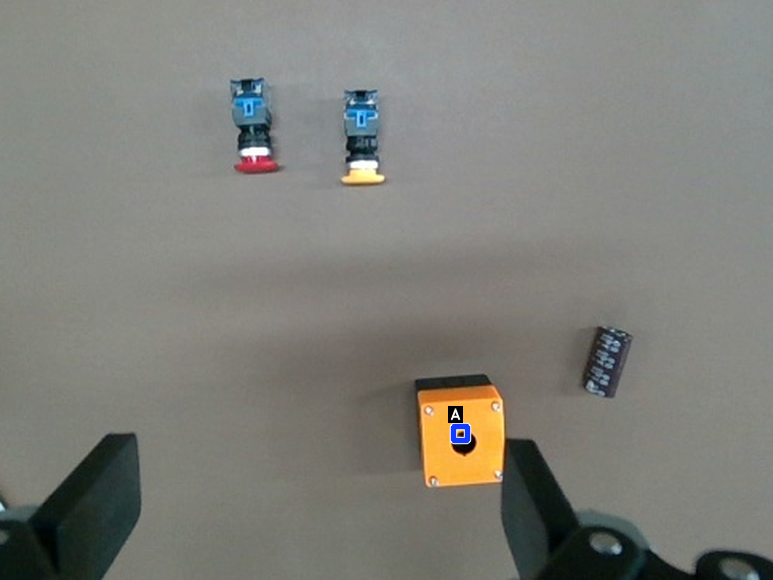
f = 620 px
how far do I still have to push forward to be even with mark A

About 367 mm, forward only.

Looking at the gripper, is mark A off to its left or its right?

Right!

